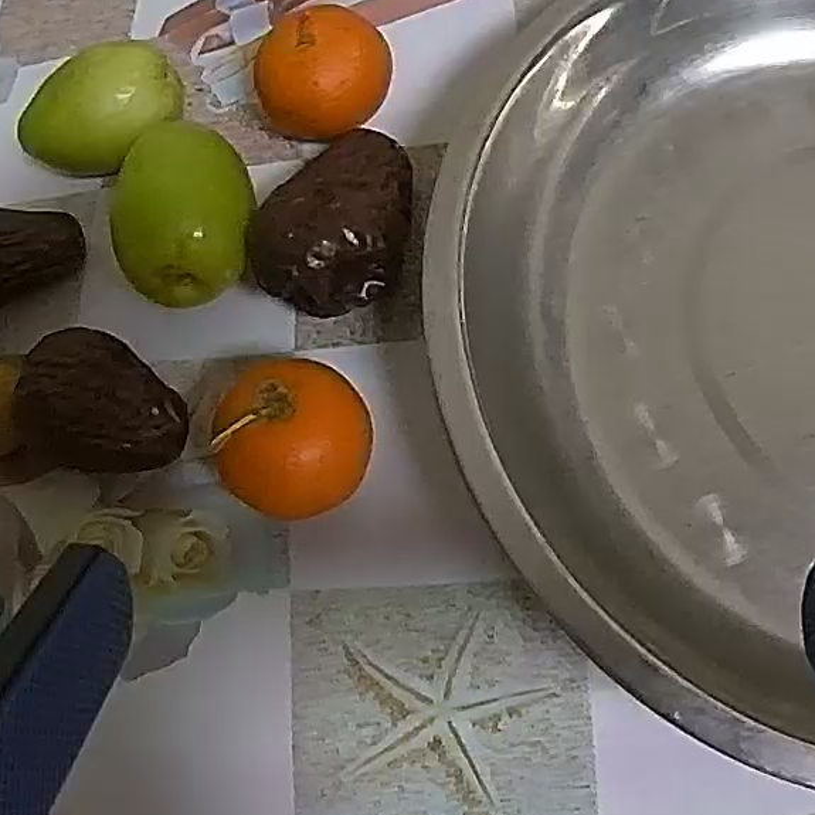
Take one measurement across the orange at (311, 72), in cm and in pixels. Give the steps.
Physical size ≈ 3.8 cm
Edges: (254, 72), (391, 72)
Apparent size = 391 - 254 = 137 px
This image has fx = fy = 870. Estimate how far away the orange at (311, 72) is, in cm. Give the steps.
Depth = focal length × physical size / apparent size = 870 × 3.8 / 137 = 24.1 cm
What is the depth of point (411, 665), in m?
0.18
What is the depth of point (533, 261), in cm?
21.3
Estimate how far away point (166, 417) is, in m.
0.20
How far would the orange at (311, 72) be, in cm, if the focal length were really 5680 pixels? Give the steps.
Depth = focal length × physical size / apparent size = 5680 × 3.8 / 137 = 157.5 cm
